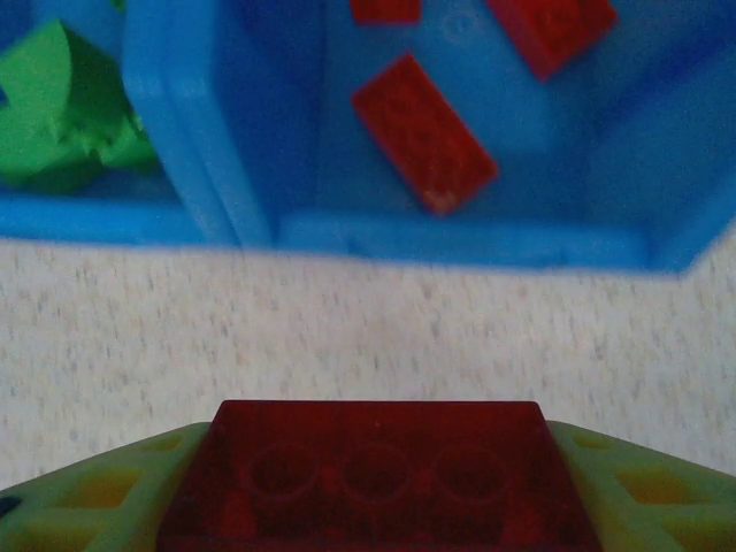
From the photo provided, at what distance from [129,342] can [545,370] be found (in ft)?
0.668

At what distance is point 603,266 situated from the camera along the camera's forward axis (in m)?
0.152

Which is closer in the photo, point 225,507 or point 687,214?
point 225,507

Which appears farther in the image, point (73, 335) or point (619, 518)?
point (73, 335)

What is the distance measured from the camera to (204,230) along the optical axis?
15.6cm

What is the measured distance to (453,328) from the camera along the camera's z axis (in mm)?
210

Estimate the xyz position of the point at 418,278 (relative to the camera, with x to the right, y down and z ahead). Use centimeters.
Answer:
(2.3, -0.1, 21.2)

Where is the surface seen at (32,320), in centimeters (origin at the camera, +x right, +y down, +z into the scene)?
(-17.5, 2.1, 23.2)

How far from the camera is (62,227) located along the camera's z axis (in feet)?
0.568

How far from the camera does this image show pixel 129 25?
10.7 centimetres

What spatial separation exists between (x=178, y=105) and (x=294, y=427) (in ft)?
0.272

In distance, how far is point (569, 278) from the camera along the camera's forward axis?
205 mm

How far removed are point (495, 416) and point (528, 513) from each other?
1.7 cm

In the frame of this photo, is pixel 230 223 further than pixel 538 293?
No

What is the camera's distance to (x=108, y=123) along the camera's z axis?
0.182 m

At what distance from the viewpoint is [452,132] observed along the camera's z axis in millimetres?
186

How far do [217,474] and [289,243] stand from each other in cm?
9.4

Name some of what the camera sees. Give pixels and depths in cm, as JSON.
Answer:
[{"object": "dark red brick", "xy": [374, 483], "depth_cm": 7.6}]
